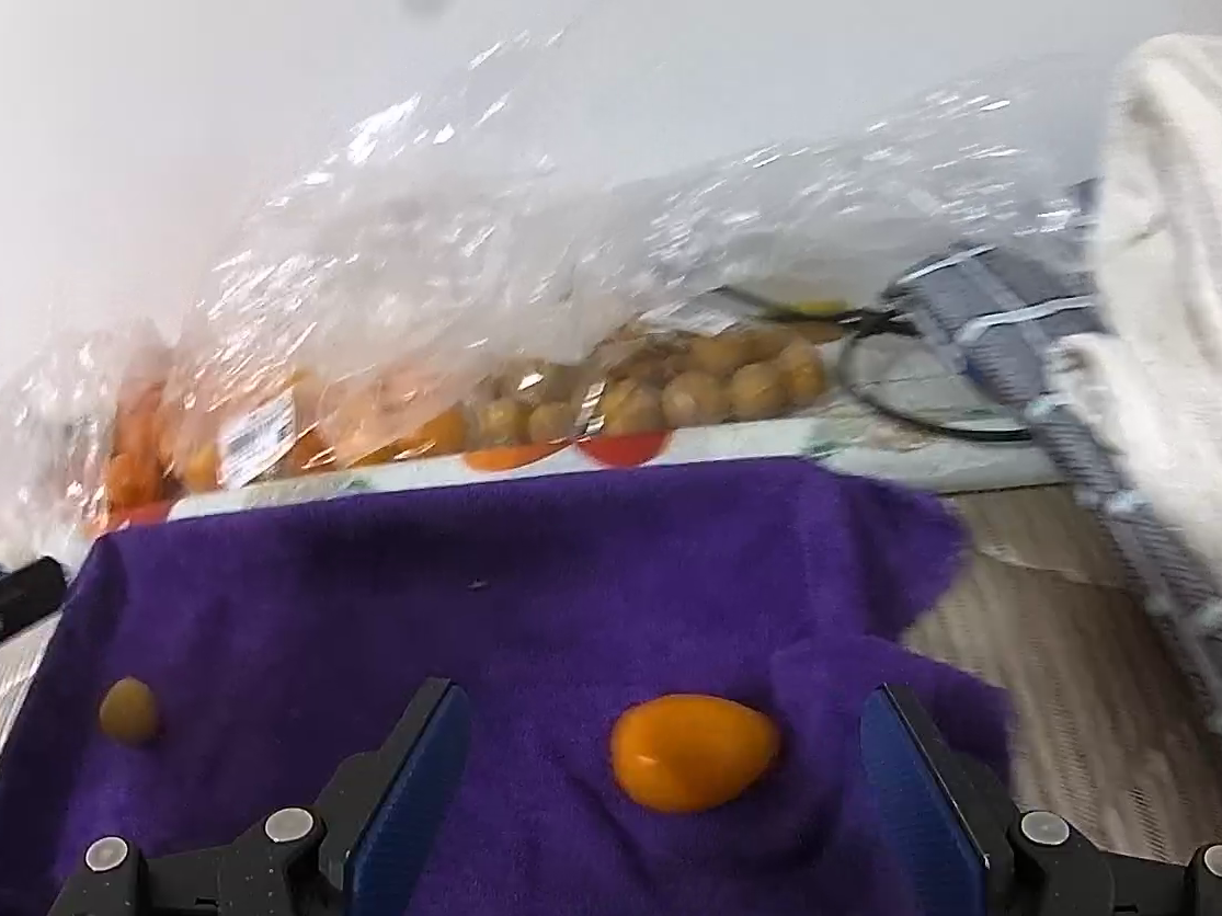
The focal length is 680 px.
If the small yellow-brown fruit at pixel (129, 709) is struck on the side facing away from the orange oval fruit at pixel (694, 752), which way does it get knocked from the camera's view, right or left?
Right.
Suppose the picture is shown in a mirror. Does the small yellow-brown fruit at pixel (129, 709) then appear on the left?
No.
